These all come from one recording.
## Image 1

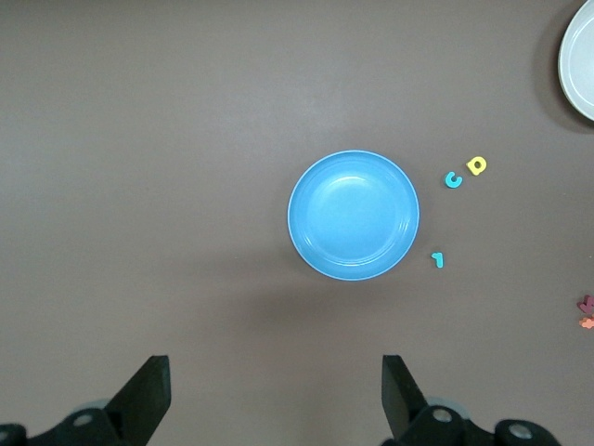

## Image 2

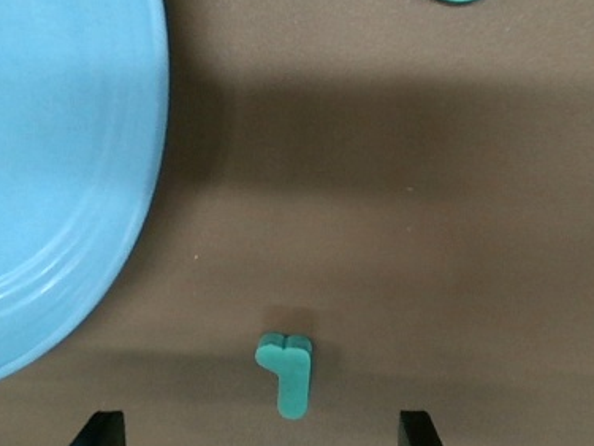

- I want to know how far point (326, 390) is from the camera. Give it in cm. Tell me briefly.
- 19.3 cm or so.
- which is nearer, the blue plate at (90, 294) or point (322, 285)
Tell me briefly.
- Going with the blue plate at (90, 294).
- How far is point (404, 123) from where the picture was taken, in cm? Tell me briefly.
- Approximately 16.3 cm.
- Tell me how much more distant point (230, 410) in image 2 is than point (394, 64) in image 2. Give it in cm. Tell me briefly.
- 4.1 cm more distance.
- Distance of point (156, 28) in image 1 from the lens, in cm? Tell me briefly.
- Roughly 52.7 cm from the viewpoint.
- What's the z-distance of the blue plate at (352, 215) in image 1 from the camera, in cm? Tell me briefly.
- Looks like 56.0 cm.
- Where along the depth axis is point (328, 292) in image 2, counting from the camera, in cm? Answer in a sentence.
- I'd estimate 18.1 cm.
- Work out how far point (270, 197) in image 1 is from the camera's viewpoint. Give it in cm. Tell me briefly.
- About 56.3 cm from the camera.
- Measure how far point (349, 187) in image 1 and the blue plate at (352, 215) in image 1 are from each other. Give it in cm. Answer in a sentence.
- The distance is about 4.4 cm.
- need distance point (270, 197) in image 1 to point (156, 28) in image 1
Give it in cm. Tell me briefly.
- Somewhere around 30.0 cm.
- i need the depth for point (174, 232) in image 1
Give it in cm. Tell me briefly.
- Roughly 57.2 cm.
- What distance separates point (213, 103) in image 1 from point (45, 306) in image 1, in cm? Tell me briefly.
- Roughly 43.4 cm in a straight line.
